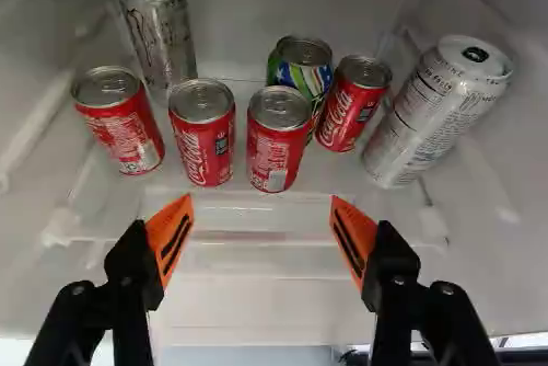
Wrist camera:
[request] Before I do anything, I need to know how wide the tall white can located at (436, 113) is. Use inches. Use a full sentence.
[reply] Edge to edge, the tall white can located at (436, 113) spans 2.5 in.
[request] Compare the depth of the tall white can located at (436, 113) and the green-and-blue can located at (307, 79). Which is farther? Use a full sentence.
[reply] Comparing the tall white can located at (436, 113) with the green-and-blue can located at (307, 79), the object at greater depth is the green-and-blue can.
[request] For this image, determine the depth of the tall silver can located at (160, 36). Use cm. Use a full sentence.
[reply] In this image, the depth of the tall silver can located at (160, 36) is roughly 26.3 cm.
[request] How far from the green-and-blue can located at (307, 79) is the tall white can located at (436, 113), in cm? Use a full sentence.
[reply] The 3D distance between the tall white can located at (436, 113) and the green-and-blue can located at (307, 79) comes to 10.9 cm.
